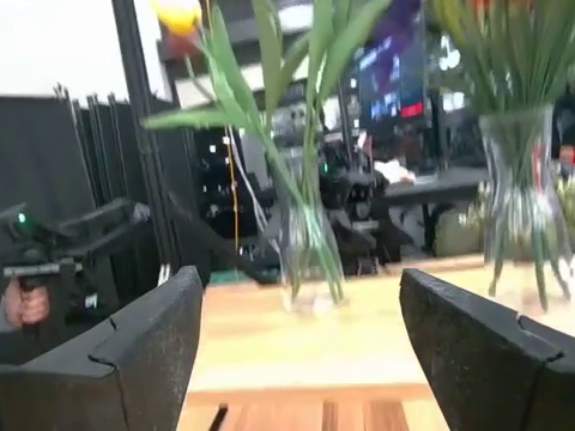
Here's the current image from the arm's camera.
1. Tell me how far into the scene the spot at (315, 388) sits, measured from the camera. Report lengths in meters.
0.229 meters
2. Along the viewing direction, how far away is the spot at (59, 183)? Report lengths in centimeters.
233.8 centimeters
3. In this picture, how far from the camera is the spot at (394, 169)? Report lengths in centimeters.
139.4 centimeters
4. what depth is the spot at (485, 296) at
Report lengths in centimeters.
32.8 centimeters
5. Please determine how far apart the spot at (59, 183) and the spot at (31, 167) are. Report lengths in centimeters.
17.9 centimeters
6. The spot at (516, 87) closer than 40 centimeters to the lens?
yes
